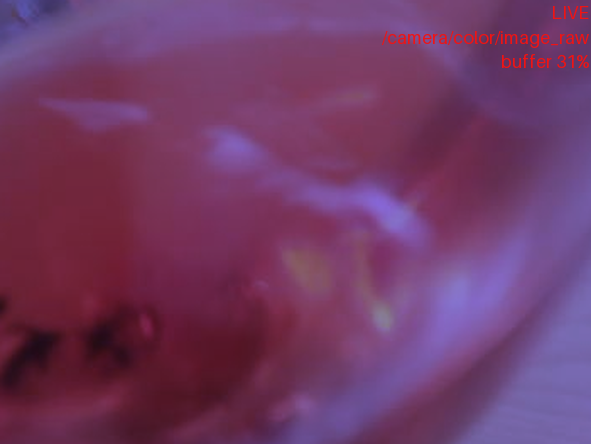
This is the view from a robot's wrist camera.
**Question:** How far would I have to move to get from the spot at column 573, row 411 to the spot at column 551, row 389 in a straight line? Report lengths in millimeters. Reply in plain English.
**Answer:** Roughly 13 millimeters in a straight line.

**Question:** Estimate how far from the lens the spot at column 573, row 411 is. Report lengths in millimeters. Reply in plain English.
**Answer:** The depth is 287 millimeters.

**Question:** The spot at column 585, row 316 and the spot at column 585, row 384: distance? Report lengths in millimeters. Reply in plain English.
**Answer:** Best guess: 31 millimeters.

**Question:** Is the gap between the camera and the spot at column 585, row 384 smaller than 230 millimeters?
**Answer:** No.

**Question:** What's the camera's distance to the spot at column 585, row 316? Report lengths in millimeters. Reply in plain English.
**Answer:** Maybe 312 millimeters.

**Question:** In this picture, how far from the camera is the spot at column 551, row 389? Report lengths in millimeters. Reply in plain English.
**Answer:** Roughly 299 millimeters.

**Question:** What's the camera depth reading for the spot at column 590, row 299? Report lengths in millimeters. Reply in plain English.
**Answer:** The camera is 316 millimeters from the spot at column 590, row 299.

